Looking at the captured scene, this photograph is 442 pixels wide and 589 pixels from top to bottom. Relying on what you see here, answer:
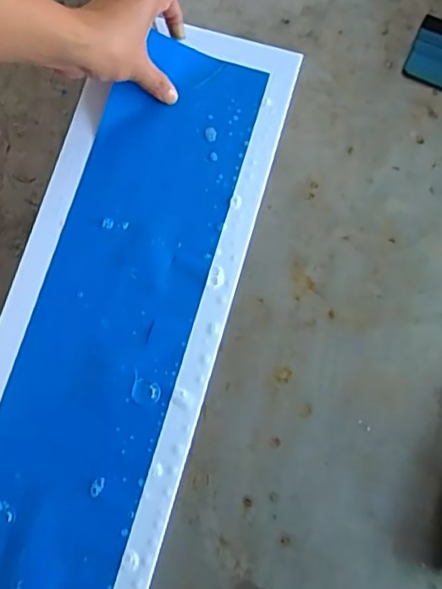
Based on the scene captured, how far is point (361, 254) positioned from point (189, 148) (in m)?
0.193

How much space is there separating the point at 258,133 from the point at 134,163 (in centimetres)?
12.5

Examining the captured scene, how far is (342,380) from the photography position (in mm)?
538

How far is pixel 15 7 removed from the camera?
405mm

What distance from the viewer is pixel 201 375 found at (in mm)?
523

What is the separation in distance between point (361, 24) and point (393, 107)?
98 millimetres

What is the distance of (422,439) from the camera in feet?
1.758

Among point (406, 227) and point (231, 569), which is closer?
point (231, 569)

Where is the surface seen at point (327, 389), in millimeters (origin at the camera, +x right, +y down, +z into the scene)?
(94, 86, 535)

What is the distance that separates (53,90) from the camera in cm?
135.1

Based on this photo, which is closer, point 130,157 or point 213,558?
point 213,558

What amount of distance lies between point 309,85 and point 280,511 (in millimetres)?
406

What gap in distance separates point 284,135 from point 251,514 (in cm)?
35.6

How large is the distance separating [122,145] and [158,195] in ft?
0.201

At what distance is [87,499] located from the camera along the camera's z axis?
489mm

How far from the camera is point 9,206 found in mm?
1291

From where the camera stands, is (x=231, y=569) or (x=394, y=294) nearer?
(x=231, y=569)

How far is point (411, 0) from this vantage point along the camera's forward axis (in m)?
0.628

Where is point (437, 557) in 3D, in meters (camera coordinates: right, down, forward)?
(0.179, 0.220, 0.509)

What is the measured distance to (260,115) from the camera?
577 mm

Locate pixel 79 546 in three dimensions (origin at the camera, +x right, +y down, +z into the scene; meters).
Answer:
(-0.121, 0.214, 0.480)
